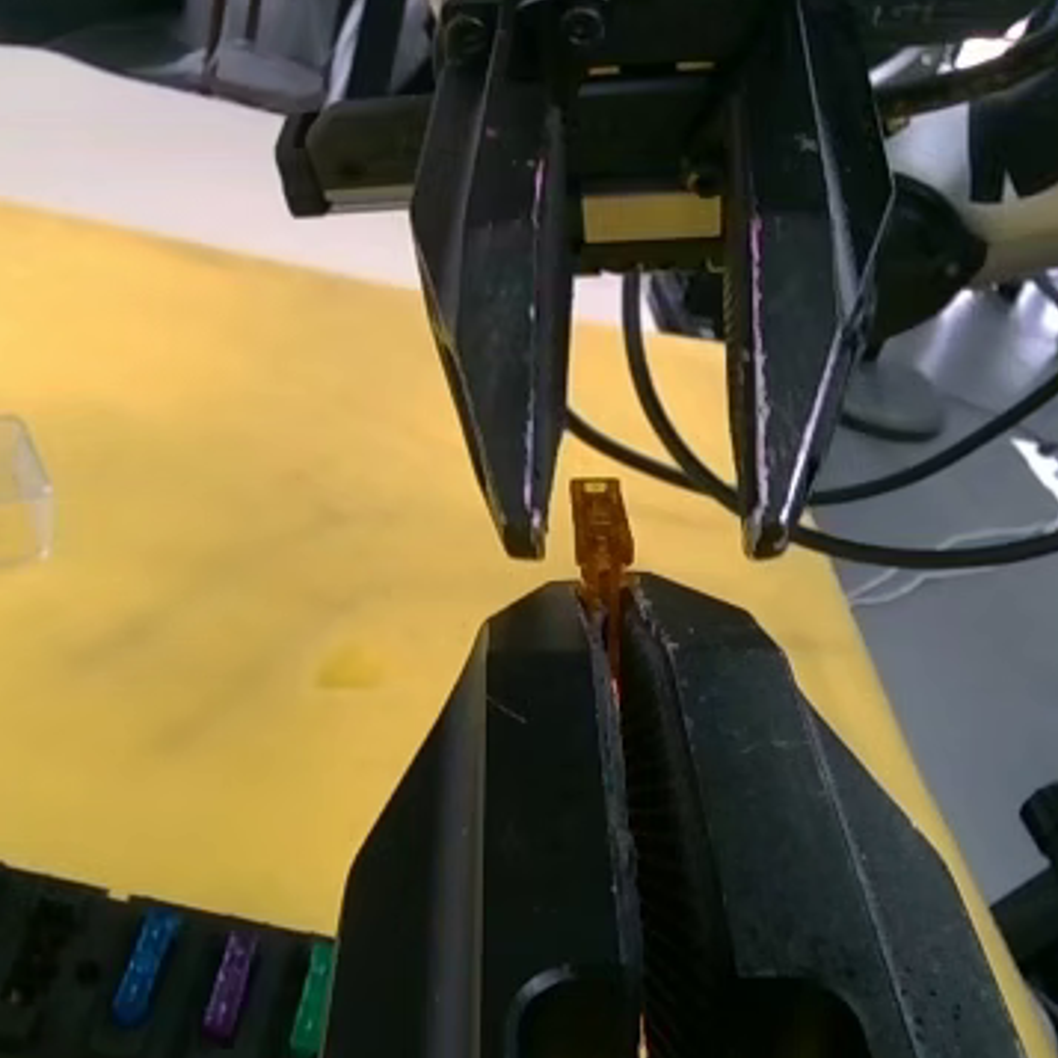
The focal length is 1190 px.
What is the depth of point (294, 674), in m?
0.32
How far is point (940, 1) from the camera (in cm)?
15.4
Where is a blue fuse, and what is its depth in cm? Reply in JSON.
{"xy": [161, 929], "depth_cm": 21.0}
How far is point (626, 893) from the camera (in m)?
0.06
